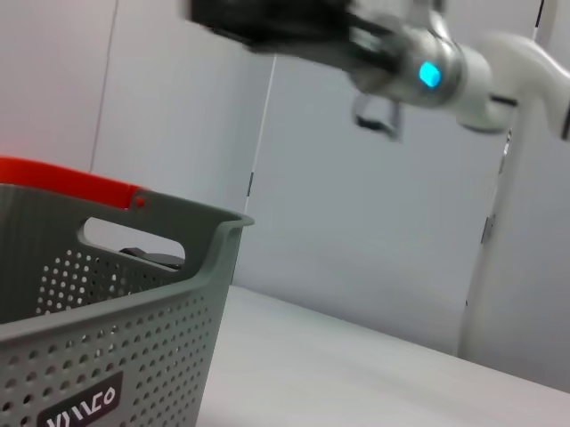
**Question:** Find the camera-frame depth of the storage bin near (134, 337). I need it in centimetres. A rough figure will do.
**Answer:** 30 cm

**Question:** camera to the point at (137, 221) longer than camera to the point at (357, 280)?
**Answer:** No

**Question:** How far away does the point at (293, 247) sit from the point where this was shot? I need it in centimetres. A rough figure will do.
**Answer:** 95 cm

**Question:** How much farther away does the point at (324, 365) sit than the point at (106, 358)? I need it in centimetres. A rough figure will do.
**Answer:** 41 cm

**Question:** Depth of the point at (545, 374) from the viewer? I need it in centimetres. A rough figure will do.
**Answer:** 84 cm

